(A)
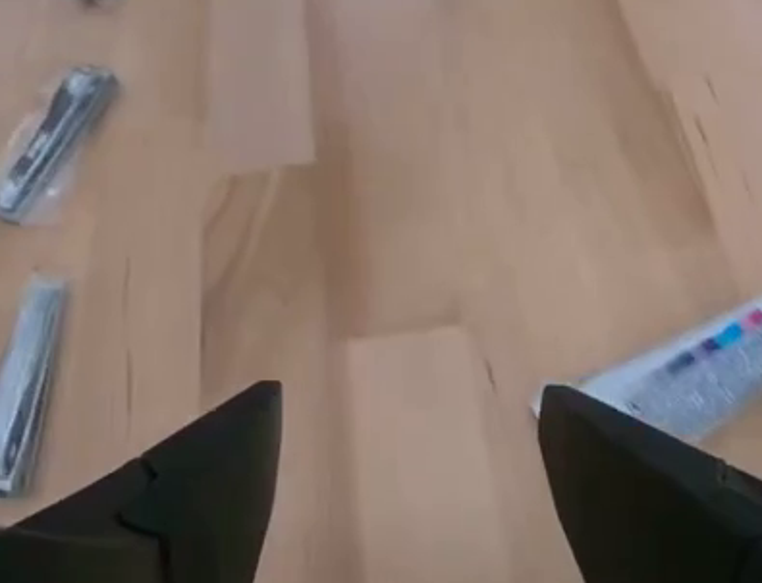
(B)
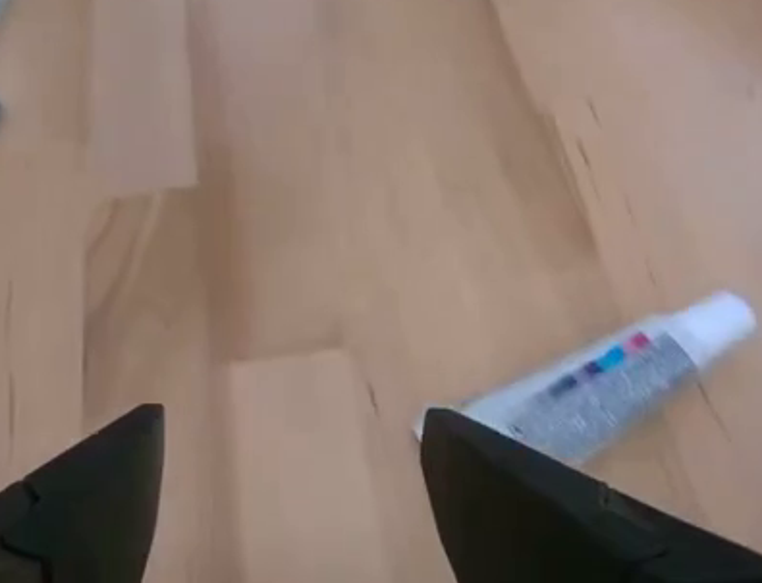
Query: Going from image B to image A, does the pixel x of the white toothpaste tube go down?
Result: No.
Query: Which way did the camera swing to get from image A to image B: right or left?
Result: Right.
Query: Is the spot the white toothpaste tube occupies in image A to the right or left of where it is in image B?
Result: Right.
